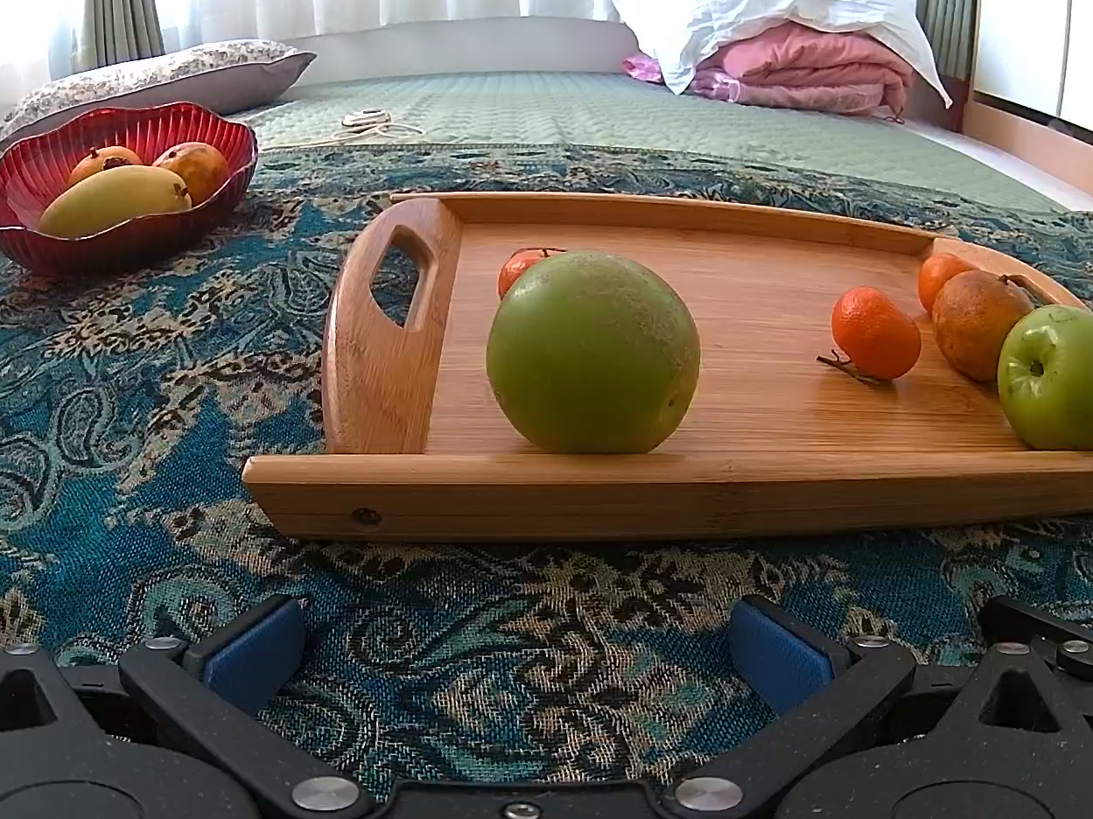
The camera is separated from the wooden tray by 6.4 in.
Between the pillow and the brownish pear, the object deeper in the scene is the pillow.
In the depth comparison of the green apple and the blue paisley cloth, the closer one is the green apple.
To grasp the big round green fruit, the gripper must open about 2.2 in.
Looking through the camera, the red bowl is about 12.7 in away.
